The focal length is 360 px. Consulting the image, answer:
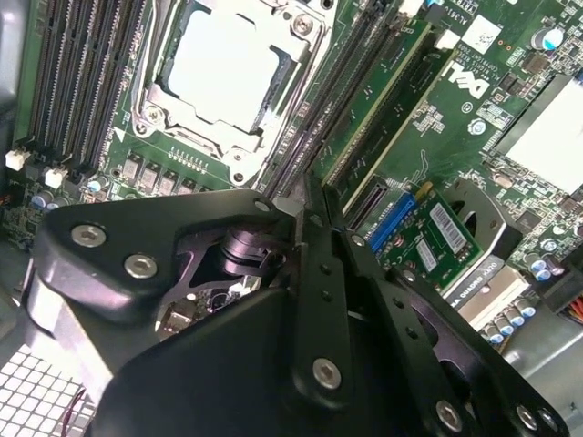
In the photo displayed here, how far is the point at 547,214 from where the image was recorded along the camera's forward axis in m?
0.20

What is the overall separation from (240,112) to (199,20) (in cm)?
4.3

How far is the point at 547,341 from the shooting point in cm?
21.9

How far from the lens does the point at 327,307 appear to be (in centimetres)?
8.2

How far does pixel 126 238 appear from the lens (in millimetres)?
76

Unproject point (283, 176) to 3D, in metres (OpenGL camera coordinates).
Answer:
(-0.003, 0.021, -0.195)

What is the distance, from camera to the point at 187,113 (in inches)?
6.93

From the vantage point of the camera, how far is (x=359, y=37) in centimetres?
16.0

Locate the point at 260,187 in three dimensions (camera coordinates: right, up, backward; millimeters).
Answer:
(-16, 16, -199)

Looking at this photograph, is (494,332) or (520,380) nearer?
(520,380)

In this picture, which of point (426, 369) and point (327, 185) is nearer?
point (426, 369)

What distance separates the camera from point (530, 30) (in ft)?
0.51

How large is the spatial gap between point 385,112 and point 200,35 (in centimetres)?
9.1

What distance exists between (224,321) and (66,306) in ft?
0.10

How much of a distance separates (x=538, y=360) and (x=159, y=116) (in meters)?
0.26

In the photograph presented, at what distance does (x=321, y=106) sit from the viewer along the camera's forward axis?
0.577ft

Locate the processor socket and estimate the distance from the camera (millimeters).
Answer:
[223, 68], 165 millimeters

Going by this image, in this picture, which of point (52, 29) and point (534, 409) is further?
point (52, 29)
